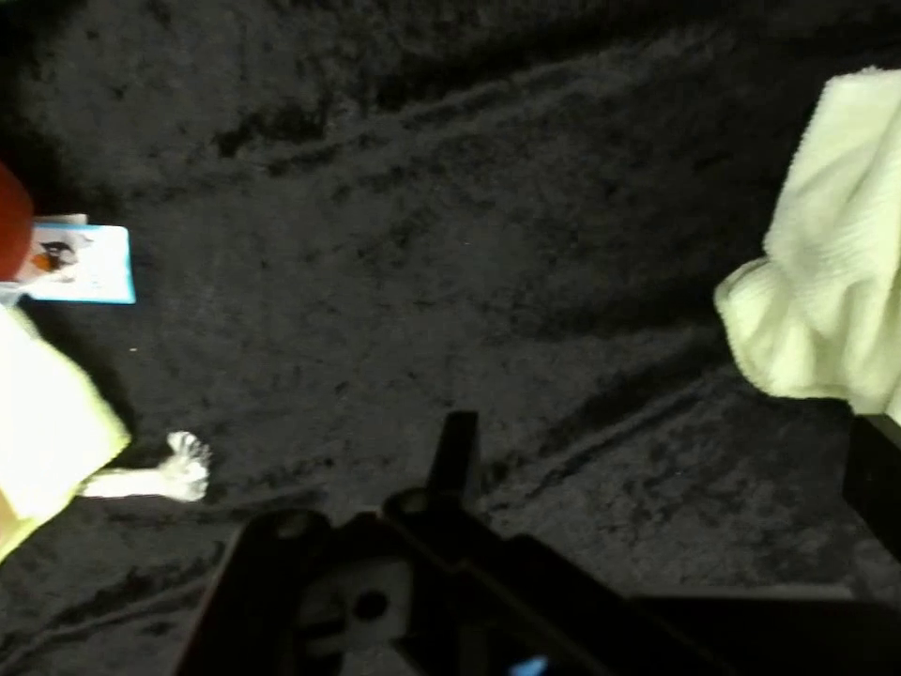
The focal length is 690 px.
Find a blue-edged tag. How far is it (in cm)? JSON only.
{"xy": [83, 264], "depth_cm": 29.0}
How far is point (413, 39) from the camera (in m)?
0.25
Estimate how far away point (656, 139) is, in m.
0.25
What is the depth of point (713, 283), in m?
0.27
